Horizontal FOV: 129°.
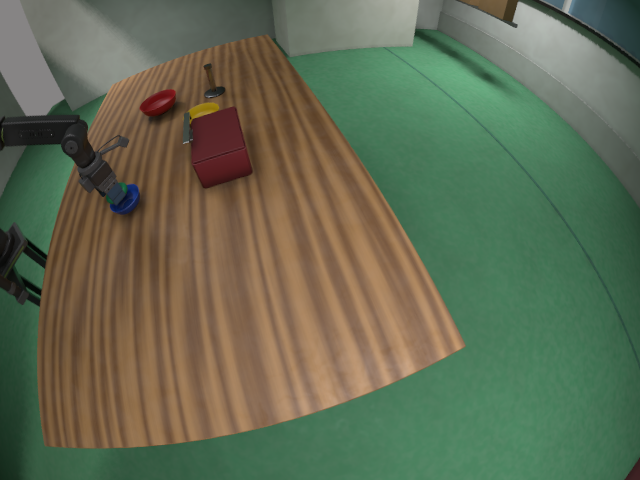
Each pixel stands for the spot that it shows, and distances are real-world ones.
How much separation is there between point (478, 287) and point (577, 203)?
1497mm

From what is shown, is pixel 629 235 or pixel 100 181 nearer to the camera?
pixel 100 181

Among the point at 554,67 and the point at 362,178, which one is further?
the point at 554,67

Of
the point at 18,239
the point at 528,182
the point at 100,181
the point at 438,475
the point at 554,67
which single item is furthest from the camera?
the point at 554,67

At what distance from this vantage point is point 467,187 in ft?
5.895

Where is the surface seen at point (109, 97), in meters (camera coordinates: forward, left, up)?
(1.113, 1.145, 0.775)

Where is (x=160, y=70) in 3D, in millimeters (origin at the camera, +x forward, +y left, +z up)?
(1208, 883, 938)

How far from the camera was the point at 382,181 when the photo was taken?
182.3 centimetres

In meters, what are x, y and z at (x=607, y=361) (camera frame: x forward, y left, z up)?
(1.052, -1.887, -0.798)

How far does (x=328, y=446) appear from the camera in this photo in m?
1.027

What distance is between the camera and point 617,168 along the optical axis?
75.59 inches

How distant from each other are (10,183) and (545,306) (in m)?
5.822

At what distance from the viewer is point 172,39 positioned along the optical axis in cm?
290.7

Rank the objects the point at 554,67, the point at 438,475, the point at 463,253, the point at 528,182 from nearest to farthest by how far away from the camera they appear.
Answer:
the point at 438,475 < the point at 463,253 < the point at 528,182 < the point at 554,67

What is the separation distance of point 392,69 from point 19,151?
18.193 ft

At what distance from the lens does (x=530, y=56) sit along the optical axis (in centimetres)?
254.2

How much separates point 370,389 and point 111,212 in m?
0.802

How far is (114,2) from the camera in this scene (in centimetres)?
205.9

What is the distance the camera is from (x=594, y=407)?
921 millimetres

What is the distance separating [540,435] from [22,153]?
21.391 feet

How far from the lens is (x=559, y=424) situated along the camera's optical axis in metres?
0.930

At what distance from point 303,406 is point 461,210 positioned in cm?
164.8
